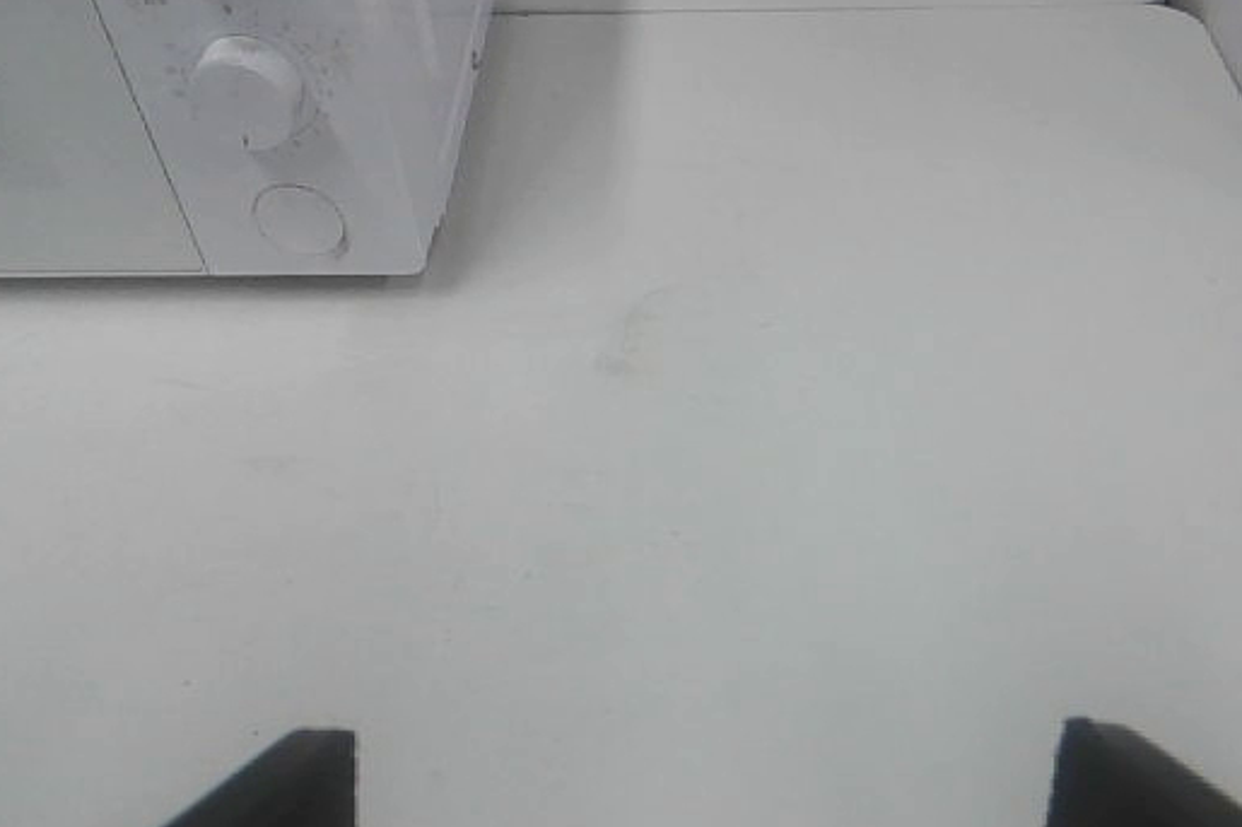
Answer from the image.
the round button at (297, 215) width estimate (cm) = 4
